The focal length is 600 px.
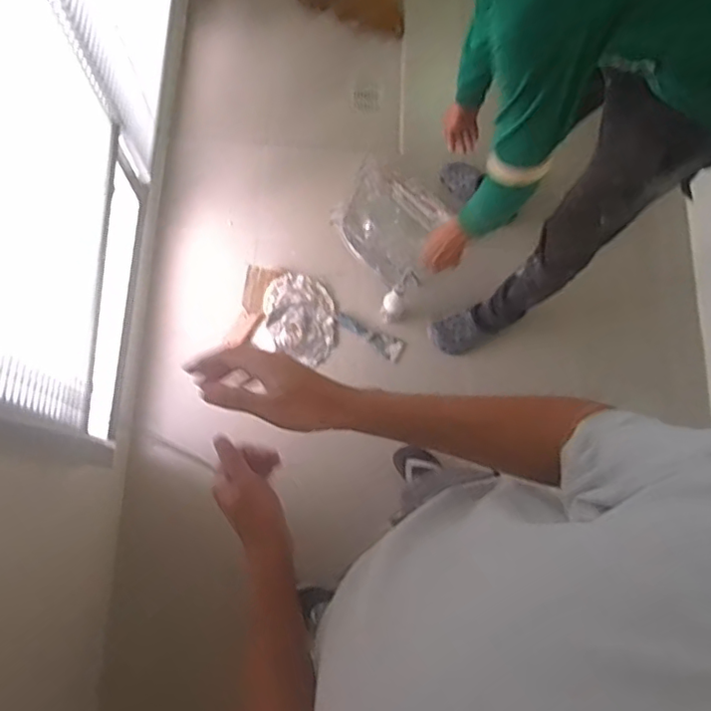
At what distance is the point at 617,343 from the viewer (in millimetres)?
1397

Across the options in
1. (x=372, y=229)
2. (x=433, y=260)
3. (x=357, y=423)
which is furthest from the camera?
(x=372, y=229)

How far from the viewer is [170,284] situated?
63.09 inches

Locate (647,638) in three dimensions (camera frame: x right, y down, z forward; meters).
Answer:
(0.123, 0.119, 0.254)

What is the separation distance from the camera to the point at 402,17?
1786 millimetres

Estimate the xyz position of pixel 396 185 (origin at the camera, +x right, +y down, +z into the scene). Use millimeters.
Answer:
(116, -475, 1688)

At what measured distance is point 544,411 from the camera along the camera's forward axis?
0.517 metres

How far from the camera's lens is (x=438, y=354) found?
160.5cm

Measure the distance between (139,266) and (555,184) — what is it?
0.999m

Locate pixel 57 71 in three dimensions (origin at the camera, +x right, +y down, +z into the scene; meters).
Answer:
(-0.503, -0.479, 1.018)

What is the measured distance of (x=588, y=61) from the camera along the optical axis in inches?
31.86

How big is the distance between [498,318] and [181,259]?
2.794ft

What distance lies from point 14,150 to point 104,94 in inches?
9.10

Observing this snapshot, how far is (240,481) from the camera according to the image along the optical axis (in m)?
0.620

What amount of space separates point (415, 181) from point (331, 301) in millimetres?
426

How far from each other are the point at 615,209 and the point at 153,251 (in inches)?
42.81

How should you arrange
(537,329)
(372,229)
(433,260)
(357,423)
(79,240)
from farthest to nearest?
1. (372,229)
2. (537,329)
3. (433,260)
4. (79,240)
5. (357,423)

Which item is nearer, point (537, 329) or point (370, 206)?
point (537, 329)

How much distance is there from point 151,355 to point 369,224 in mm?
675

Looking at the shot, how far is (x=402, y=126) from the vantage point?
172.9cm

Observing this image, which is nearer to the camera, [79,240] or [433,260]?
[79,240]

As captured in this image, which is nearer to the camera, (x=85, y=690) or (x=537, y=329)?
(x=85, y=690)

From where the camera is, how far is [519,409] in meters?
0.524
